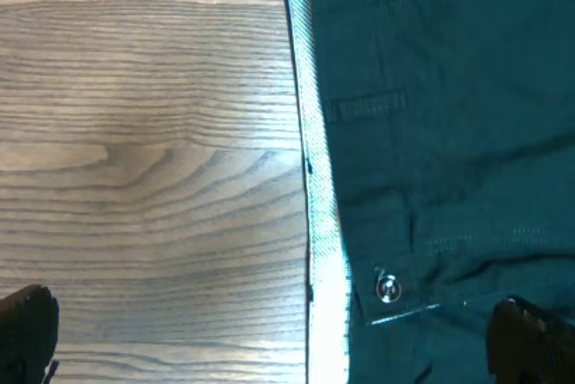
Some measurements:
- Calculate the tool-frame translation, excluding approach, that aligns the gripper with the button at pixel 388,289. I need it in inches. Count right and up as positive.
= +2.8, -5.1
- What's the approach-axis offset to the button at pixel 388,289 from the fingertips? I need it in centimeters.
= 14.5
